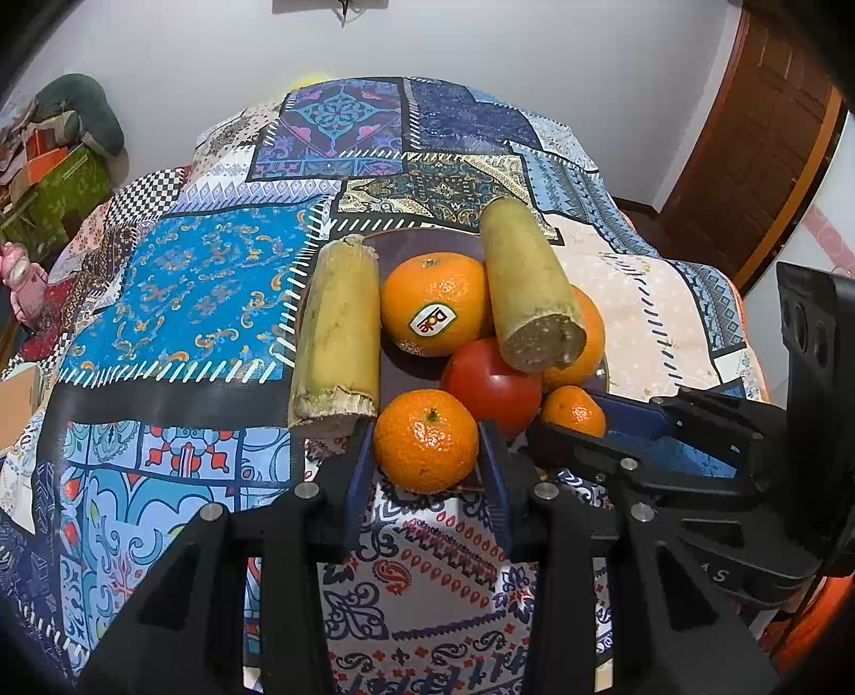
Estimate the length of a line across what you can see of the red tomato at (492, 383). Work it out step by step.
Real size ≈ 4.6 cm
Opposite edges: (454, 353), (534, 417)
Size in the image = sqrt((534 - 454)^2 + (417 - 353)^2) = 102 px
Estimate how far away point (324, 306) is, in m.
0.135
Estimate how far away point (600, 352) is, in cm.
16.2
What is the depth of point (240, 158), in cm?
32.2
